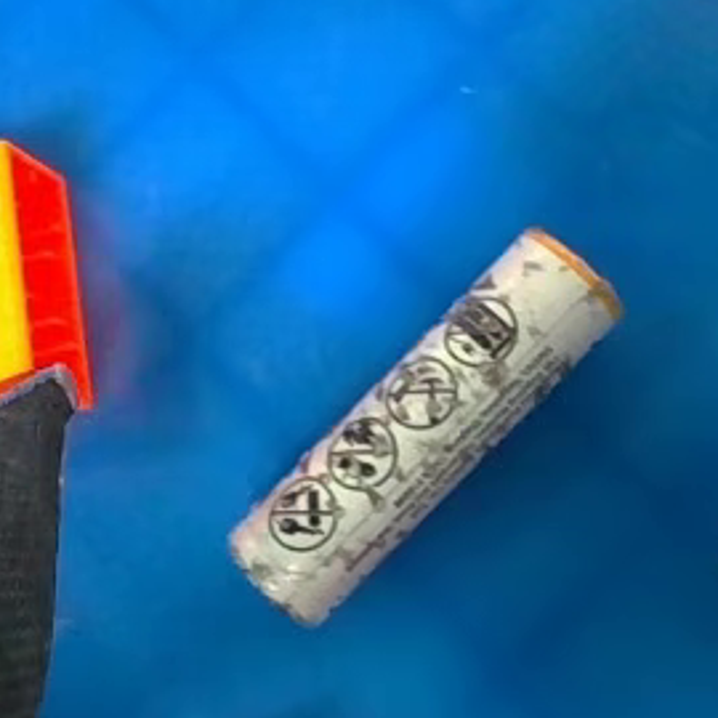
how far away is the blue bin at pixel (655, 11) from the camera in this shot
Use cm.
13.2 cm
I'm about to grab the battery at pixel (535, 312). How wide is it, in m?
0.014 m
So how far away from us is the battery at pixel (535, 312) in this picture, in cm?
11.9 cm
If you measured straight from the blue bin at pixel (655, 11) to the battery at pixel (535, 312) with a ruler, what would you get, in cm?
4.4 cm
